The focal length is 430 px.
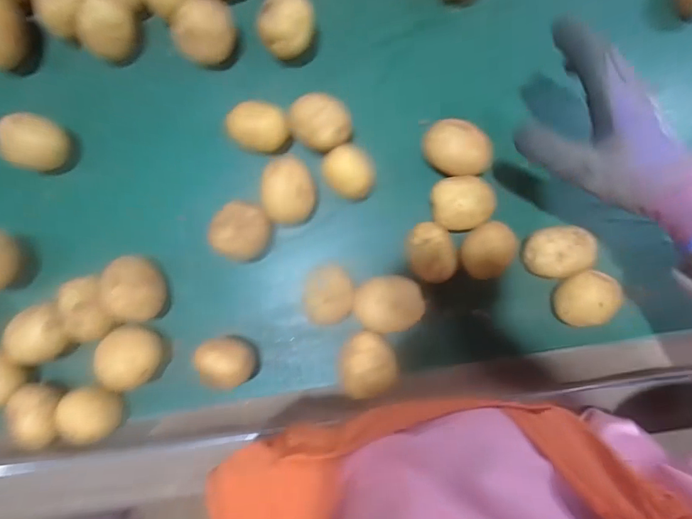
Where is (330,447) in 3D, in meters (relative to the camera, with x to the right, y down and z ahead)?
(-0.009, 0.113, 0.256)

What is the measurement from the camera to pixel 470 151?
1.271 ft

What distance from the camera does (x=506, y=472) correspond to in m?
0.210

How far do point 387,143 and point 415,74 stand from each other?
0.250ft

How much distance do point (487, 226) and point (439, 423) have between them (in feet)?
0.648

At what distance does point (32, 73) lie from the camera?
453mm

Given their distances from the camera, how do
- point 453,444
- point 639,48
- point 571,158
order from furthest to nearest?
point 639,48 > point 571,158 > point 453,444

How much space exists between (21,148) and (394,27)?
0.377 meters

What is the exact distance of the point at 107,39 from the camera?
16.18 inches

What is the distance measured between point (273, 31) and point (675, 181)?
0.348m

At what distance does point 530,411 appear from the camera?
25.4 centimetres

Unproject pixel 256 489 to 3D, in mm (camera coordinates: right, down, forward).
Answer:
(-48, 124, 231)

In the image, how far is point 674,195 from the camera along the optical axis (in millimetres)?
293

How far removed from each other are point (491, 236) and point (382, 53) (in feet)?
0.728

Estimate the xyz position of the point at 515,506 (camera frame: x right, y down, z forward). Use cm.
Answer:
(7.9, 11.4, 19.5)

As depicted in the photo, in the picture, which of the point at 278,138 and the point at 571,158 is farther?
the point at 278,138

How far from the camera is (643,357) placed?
0.396m

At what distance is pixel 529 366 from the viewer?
0.397 m

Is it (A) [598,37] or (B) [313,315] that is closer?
(B) [313,315]

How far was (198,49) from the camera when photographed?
1.319 feet

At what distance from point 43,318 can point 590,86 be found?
48.4 cm

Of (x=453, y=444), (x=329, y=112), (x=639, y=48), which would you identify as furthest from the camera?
(x=639, y=48)
